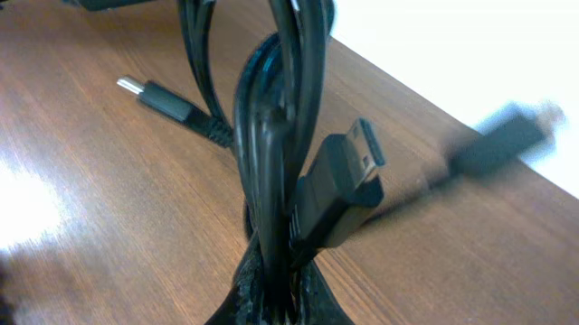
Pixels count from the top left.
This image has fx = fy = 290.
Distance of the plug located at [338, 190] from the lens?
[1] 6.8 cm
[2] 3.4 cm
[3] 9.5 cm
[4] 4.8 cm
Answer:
[1]
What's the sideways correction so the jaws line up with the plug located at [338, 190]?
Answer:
1.2 cm right
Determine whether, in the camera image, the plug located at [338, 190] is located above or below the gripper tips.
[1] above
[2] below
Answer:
[1]
